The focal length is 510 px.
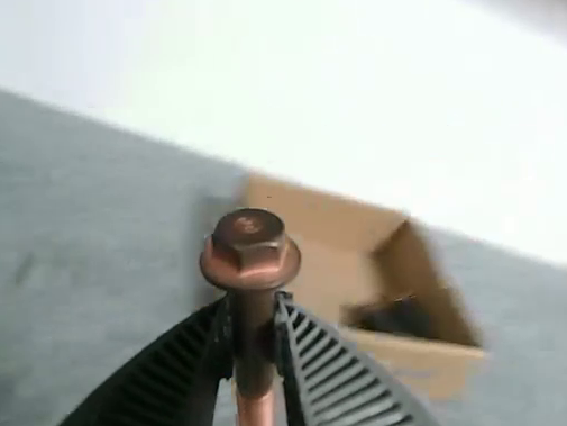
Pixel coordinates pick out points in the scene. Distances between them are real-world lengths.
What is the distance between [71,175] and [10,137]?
6.3cm

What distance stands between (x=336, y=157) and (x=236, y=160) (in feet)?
0.317

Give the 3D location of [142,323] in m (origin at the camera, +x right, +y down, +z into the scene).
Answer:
(-0.085, 0.066, 0.300)

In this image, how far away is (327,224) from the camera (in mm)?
415

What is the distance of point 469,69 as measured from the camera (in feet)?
1.476

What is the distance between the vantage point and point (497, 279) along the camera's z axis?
0.506 meters

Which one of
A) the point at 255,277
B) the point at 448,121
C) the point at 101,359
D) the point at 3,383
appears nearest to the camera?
the point at 255,277

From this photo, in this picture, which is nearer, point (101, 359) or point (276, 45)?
point (101, 359)

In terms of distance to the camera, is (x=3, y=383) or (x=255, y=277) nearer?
(x=255, y=277)

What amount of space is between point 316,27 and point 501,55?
0.161m

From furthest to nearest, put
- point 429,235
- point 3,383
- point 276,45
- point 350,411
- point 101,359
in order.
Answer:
point 429,235, point 276,45, point 101,359, point 3,383, point 350,411

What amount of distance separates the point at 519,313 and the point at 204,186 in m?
0.310

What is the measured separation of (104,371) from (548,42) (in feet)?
1.407

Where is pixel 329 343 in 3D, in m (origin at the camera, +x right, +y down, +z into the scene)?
(0.010, 0.028, 0.108)

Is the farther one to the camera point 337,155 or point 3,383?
point 337,155

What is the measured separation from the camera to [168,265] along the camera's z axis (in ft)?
1.145

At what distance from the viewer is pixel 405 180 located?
50.8 cm

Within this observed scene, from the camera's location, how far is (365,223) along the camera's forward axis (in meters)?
0.422

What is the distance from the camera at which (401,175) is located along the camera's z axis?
505 millimetres

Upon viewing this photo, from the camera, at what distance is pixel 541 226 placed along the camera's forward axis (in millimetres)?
545

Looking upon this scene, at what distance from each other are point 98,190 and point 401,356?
25.3cm

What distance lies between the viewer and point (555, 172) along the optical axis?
1.672 feet

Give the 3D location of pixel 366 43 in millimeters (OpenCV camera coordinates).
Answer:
(70, -142, 435)
